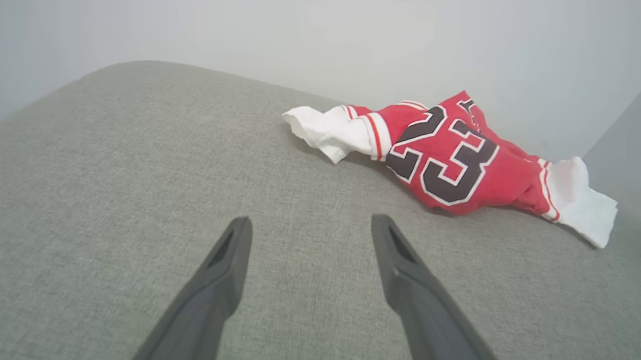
**Estimate the camera's range to the garment at (451,158). A rough figure will do.**
25 cm

**Depth estimate for the point at (451,251), please. A rough figure will do.**
25 cm

**At what distance from the camera does the point at (290,62) appear? A rough figure will do.**
61 cm

**How far is the point at (290,62) away from the garment at (451,158)? A rough figure will do.**
46 cm

**Work out how far the point at (611,313) is from the camera's viewpoint. A rough figure will do.**
24 cm

**For this photo, is the point at (269,98) or the point at (611,272) closer to the camera?**
The point at (611,272)

